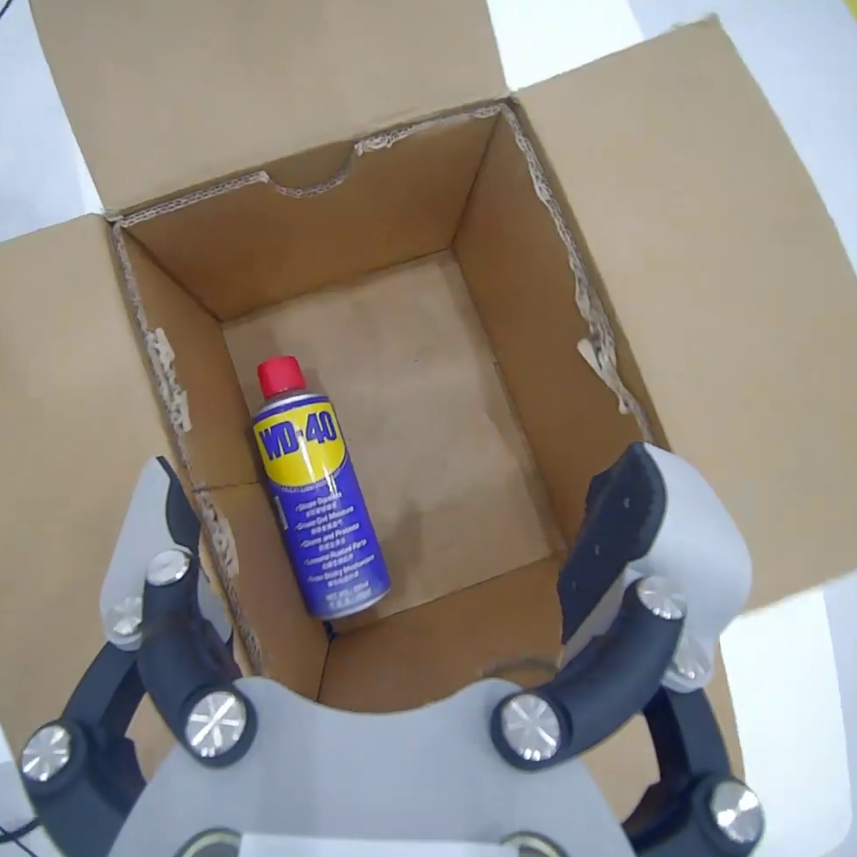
closer to camera: the can @ (313, 483) or the box @ (676, 297)? Tell me briefly.
=> It's the box.
Can I get the width of the can @ (313, 483)? Tell me briefly.
=> Something like 6.1 cm.
What is the longest measurement of the can @ (313, 483)? Tell me briefly.
=> Looks like 19.4 cm.
